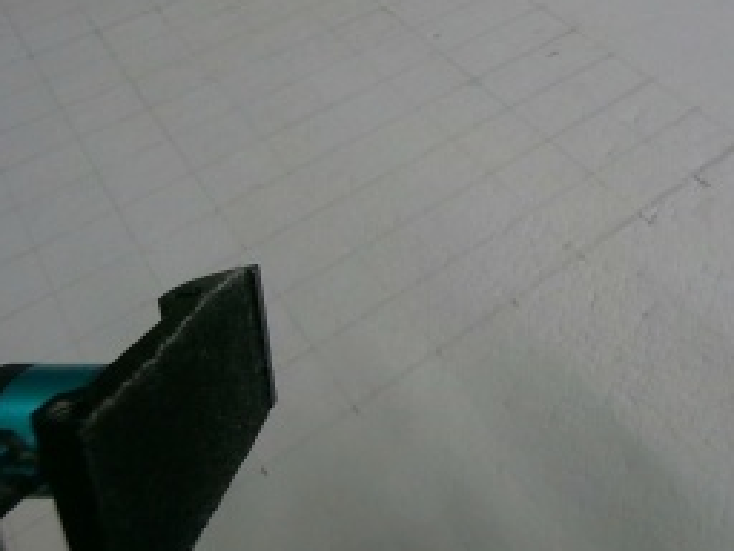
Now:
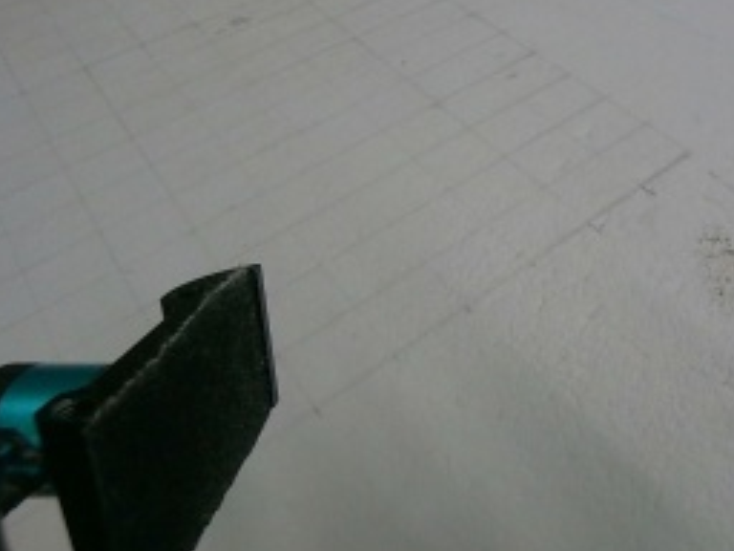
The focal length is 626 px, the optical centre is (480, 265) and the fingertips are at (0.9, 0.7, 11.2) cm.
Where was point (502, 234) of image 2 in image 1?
[548, 223]
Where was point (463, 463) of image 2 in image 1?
[513, 469]
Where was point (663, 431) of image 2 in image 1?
[727, 441]
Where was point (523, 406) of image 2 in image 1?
[577, 409]
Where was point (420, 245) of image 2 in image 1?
[461, 232]
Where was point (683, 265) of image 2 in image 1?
out of view
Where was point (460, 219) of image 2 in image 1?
[503, 206]
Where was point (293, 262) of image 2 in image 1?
[326, 248]
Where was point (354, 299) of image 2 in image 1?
[392, 289]
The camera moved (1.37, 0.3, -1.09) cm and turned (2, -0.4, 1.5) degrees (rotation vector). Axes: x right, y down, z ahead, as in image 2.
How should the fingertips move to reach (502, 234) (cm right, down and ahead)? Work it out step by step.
Same point in image 1: (548, 223)
Lens distortion: small
With the camera's turn undone = (548, 223) rotated by (-2, 0.4, -1.5) degrees = (551, 243)
Shift in x = 551 - 502 = 49 px
Pixels from centre = 551 - 480 = 71 px
Depth = (focal length * move right - pixels from centre * move ahead) / shift = (626 * 1.37 - 71 * (-1.09)) / 49 = (857.62 - (-77.39)) / 49 = 935.01 / 49 = 19.1 cm
Right of the camera = (x - centre x) * depth / focal length = (502 - 480) * 19.1 / 626 = 0.7 cm
Down from the camera = (y - centre y) * depth / focal length = (234 - 265) * 19.1 / 626 = -0.9 cm
Offset = (right, down, depth) - fingertips = (0.7, -0.9, 19.1) - (0.9, 0.7, 11.2) = (-0.2, -1.6, 7.9) cm
Would closing now pinch that exact spot? no
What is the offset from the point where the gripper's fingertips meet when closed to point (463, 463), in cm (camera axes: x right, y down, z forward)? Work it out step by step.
Same point in image 1: (513, 469)
Lens distortion: small
With the camera's turn undone = (513, 469) rotated by (-2, 0.4, -1.5) degrees = (523, 493)
Shift in x = 523 - 463 = 60 px
Pixels from centre = 523 - 480 = 43 px
Depth = (focal length * move right - pixels from centre * move ahead) / shift = (626 * 1.37 - 43 * (-1.09)) / 60 = (857.62 - (-46.87)) / 60 = 904.49 / 60 = 15.1 cm
Right of the camera = (x - centre x) * depth / focal length = (463 - 480) * 15.1 / 626 = -0.4 cm
Down from the camera = (y - centre y) * depth / focal length = (463 - 265) * 15.1 / 626 = 4.8 cm
Offset = (right, down, depth) - fingertips = (-0.4, 4.8, 15.1) - (0.9, 0.7, 11.2) = (-1.3, 4.1, 3.9) cm
Would closing now pinch that exact spot? no
